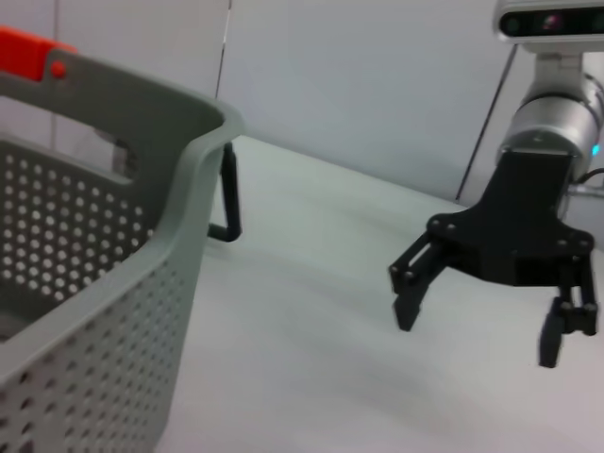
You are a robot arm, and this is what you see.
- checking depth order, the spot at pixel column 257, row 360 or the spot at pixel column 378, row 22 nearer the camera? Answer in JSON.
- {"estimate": "spot at pixel column 257, row 360"}
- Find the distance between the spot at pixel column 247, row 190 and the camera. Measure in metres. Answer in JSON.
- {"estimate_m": 0.668}
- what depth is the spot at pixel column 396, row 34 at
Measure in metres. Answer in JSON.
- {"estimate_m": 0.739}
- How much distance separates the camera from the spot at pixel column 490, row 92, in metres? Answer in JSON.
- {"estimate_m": 0.738}
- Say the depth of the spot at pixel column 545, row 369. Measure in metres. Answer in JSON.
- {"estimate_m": 0.479}
